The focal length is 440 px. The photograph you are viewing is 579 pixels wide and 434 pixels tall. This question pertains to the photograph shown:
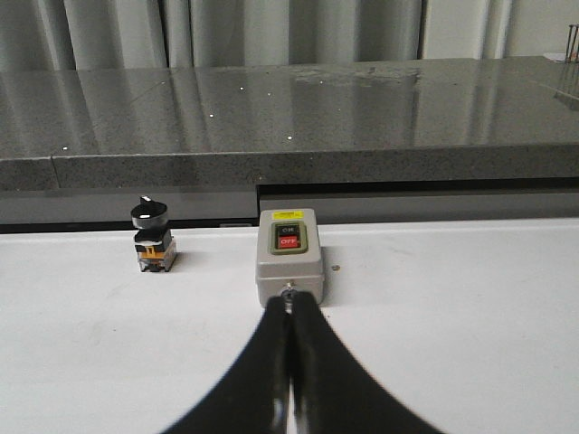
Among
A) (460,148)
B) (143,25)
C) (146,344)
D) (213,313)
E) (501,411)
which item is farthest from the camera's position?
(143,25)

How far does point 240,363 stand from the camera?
0.080m

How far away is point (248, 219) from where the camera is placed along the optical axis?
544mm

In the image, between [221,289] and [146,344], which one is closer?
[146,344]

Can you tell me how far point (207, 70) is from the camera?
1.016 m

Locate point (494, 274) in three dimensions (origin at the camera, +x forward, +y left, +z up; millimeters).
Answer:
(434, -201, -66)

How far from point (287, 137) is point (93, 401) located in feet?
1.117

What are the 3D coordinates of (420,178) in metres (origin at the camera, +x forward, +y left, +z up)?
(0.498, -0.149, 0.031)

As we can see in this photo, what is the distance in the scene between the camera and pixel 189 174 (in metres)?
0.499

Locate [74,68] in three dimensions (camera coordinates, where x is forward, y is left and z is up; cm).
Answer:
(108.8, 51.3, 33.5)

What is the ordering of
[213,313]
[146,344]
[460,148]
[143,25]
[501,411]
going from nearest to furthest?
1. [501,411]
2. [146,344]
3. [213,313]
4. [460,148]
5. [143,25]

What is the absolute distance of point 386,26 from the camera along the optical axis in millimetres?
1073

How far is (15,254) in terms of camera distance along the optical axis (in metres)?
0.496

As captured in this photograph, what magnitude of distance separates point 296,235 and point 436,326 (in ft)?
0.464

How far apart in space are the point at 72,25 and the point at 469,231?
0.973 meters

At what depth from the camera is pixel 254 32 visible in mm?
1087

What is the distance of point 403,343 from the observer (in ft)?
1.167

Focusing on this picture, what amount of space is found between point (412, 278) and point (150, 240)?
0.845ft

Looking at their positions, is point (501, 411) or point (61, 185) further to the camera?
point (61, 185)

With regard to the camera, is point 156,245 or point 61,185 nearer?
point 156,245

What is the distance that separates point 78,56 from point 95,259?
2.506 ft

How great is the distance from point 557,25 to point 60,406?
1176 millimetres

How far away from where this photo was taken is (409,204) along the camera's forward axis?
1.731 feet
